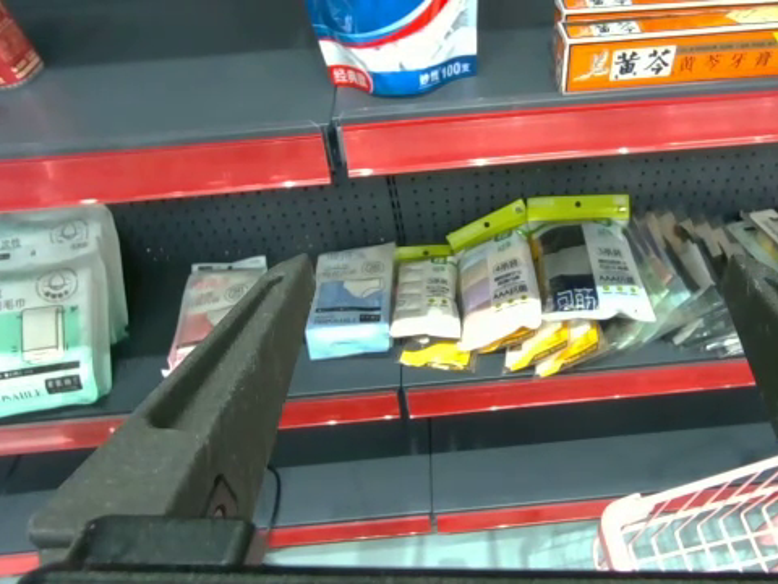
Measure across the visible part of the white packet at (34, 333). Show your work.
True size ~ 22.9 cm
Edge pixels: (34, 250), (34, 411)
Size in pixels = 411 - 250 = 161 px
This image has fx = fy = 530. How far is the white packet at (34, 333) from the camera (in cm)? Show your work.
Distance = focal length * true size / size in pixels = 530 * 22.9 / 161 = 75.4 cm
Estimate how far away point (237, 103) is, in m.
0.435
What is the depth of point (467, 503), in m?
1.007
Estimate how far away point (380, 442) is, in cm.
108.3
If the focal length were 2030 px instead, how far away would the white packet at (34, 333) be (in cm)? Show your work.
Distance = focal length * true size / size in pixels = 2030 * 22.9 / 161 = 288.7 cm
